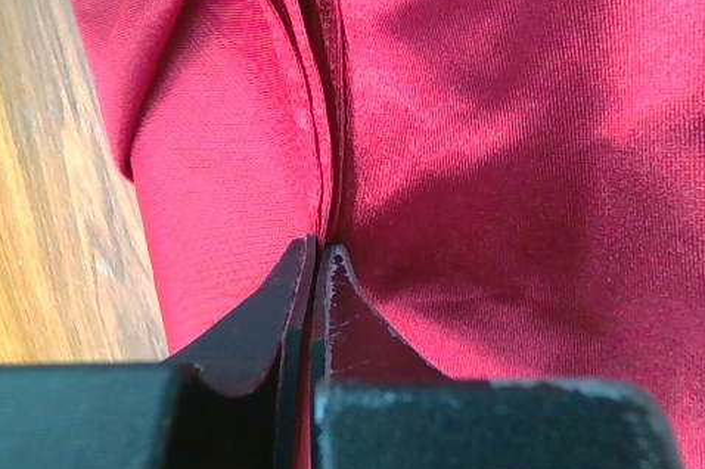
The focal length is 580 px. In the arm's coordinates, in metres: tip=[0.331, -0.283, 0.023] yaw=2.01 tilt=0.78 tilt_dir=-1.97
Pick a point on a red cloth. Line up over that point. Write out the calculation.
Red cloth: pixel (462, 42)
Spot straight below the gripper: (327, 251)
Gap right in the picture ≈ 0.034 m
Gap up in the picture ≈ 0.056 m
Picture right, in the arm's axes = (cos(yaw), sin(yaw)) = (cos(2.01), sin(2.01)) = (-0.425, 0.905)
Picture up, in the arm's axes = (-sin(yaw), cos(yaw)) = (-0.905, -0.425)
Move = gap right × picture right + gap up × picture up = 0.034 × (-0.425, 0.905) + 0.056 × (-0.905, -0.425) = (-0.065, 0.007) m
New position = tip + move = (0.331, -0.283) + (-0.065, 0.007) = (0.266, -0.276) m
Distance to move = √((-0.065)² + 0.007²) = 0.065 m
Lined up before the move (within 0.02 m)? 0.065 ≥ 0.02, so no
